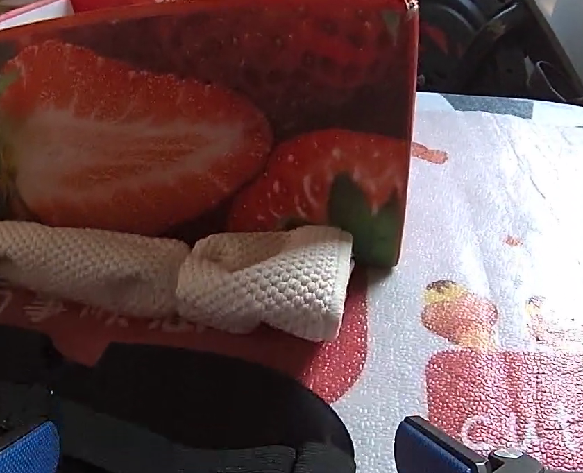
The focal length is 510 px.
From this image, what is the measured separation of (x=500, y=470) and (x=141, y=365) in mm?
141

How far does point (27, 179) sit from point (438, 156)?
0.274 m

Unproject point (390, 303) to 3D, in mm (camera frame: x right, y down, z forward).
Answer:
(46, 30, 234)

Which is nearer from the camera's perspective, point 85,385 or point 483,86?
point 85,385

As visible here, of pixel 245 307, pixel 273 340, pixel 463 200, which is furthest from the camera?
pixel 463 200

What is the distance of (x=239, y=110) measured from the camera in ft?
0.726

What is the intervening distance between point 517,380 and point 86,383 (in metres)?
0.171

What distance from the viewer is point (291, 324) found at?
183mm

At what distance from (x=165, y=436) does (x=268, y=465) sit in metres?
0.037

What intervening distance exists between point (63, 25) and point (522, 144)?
1.115 feet

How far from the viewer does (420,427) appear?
0.410 feet

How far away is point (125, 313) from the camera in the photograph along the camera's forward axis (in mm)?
223

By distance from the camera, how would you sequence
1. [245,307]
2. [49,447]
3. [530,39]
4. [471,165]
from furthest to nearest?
[530,39]
[471,165]
[245,307]
[49,447]

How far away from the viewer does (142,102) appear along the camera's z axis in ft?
0.746

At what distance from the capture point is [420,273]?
25.1 centimetres

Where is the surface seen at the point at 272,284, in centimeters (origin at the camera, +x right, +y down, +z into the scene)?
(-0.7, 1.7, 18.6)

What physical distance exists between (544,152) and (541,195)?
8.1 centimetres

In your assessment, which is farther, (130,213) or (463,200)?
(463,200)

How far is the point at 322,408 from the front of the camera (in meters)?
0.170

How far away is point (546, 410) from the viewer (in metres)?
0.178

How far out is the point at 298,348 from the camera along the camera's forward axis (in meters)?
0.212

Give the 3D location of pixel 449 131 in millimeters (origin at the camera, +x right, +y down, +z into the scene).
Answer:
(129, -87, 404)

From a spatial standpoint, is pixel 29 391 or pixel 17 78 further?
pixel 17 78
